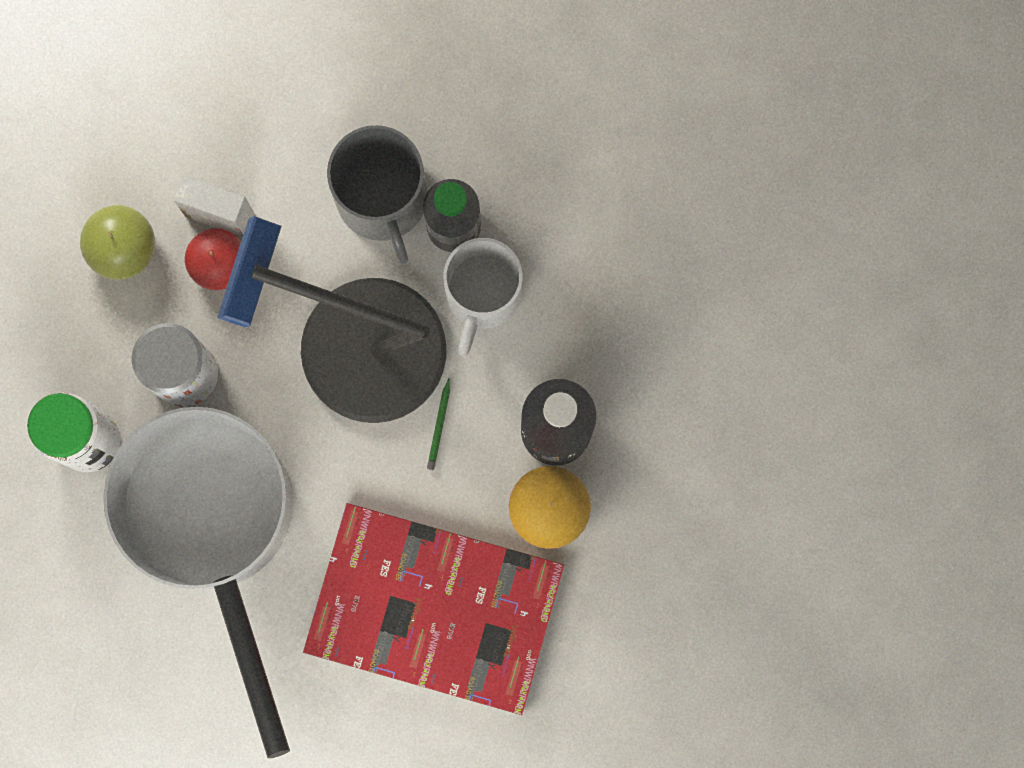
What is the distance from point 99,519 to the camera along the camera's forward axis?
2.214 meters

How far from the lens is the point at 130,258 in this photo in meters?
2.186

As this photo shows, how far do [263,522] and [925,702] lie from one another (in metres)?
0.663

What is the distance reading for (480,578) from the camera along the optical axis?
2187mm

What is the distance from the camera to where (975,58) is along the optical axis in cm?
227.0

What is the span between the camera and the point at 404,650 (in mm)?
2179

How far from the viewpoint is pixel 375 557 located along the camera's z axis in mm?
2189

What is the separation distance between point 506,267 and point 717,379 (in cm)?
23.4

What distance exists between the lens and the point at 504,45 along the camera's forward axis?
2.271m

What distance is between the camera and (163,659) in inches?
86.51

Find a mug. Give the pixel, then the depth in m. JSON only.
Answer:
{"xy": [482, 286], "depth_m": 2.238}

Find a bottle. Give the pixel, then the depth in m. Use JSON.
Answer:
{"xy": [451, 214], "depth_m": 2.116}

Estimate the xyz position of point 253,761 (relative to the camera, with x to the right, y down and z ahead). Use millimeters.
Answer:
(-248, 362, 2186)

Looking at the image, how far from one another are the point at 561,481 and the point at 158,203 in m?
0.490

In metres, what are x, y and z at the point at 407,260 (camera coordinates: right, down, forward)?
(-0.100, -0.119, 2.186)

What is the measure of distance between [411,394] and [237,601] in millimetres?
267
